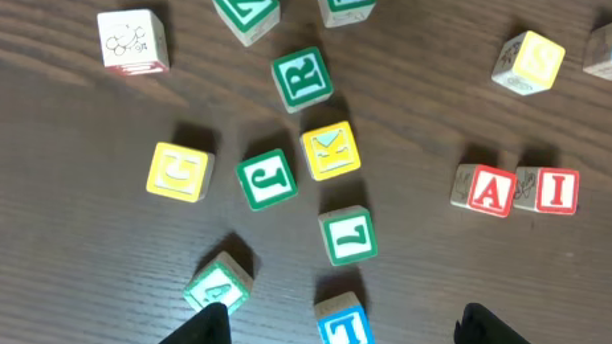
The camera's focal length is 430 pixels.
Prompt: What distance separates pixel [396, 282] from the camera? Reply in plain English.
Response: Pixel [396, 282] sits 297 mm from the camera.

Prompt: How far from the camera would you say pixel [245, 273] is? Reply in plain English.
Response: The estimated depth of pixel [245, 273] from the camera is 286 mm.

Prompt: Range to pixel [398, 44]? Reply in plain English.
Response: In camera coordinates, pixel [398, 44] has a depth of 294 mm.

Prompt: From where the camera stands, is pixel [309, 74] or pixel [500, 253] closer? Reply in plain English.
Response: Comparing pixel [309, 74] with pixel [500, 253], the nearer to the camera is pixel [309, 74].

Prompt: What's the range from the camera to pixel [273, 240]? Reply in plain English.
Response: The camera is separated from pixel [273, 240] by 292 mm.

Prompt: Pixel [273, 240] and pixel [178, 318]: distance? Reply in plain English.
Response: Between pixel [273, 240] and pixel [178, 318], the distance is 80 mm.

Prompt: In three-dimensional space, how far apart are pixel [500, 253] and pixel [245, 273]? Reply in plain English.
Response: The segment joining pixel [500, 253] and pixel [245, 273] has a length of 181 mm.

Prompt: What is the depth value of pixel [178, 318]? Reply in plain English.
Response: Measured from the camera, pixel [178, 318] is 289 mm away.

